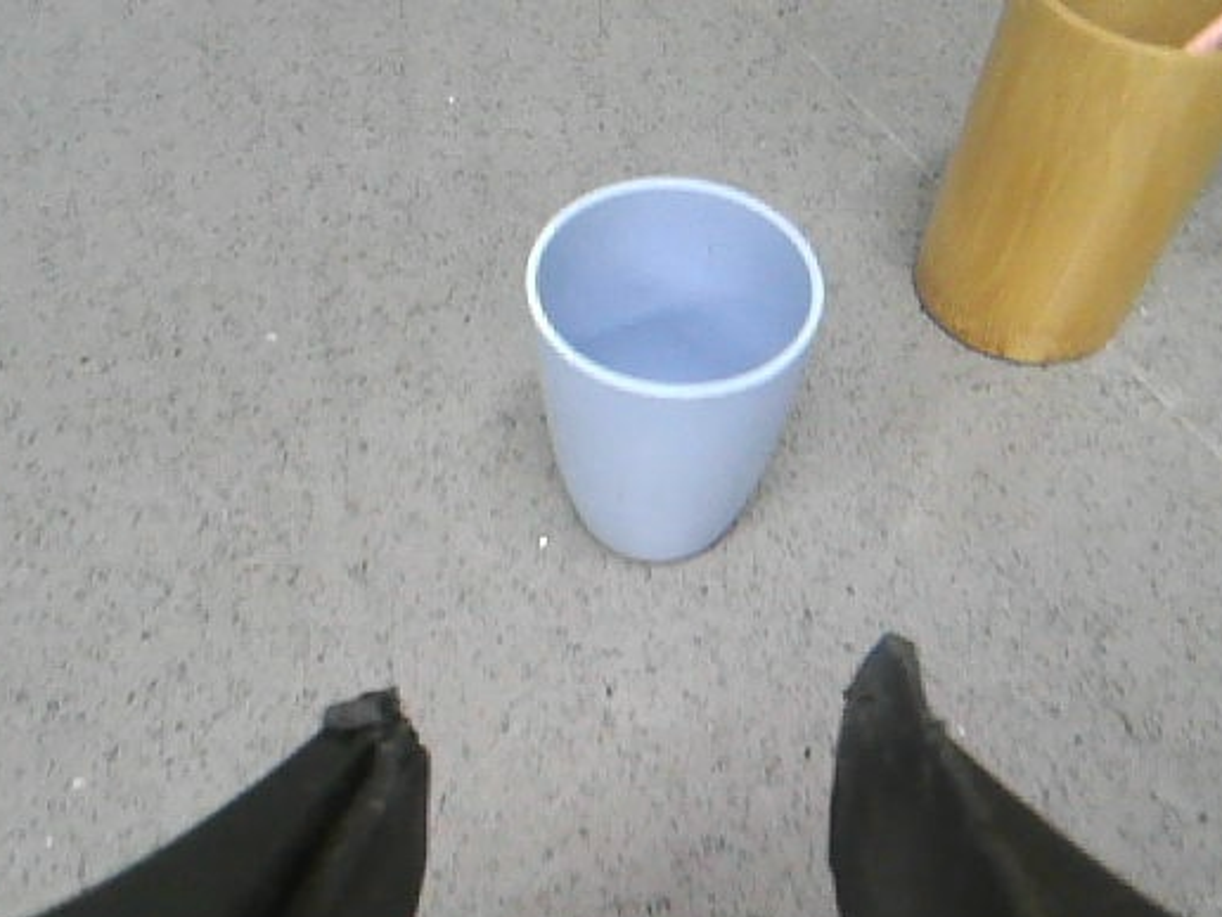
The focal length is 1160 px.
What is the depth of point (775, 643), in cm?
36.4
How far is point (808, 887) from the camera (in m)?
0.323
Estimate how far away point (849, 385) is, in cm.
42.5
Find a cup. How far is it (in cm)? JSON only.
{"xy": [676, 295], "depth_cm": 35.1}
